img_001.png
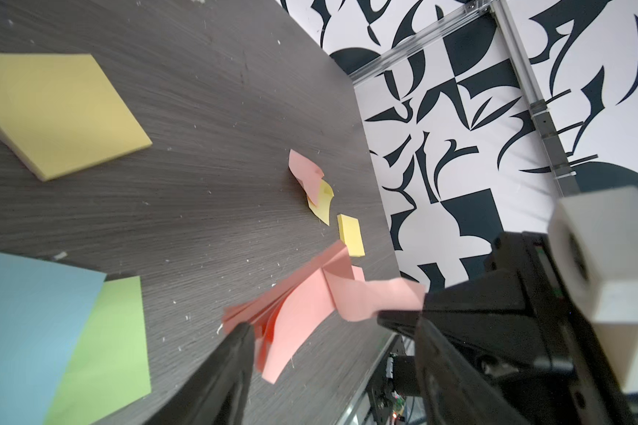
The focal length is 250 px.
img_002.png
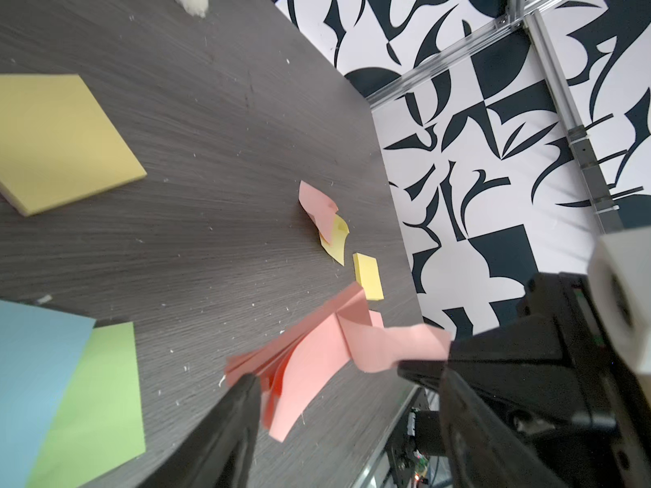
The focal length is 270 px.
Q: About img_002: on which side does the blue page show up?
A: left
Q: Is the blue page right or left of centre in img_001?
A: left
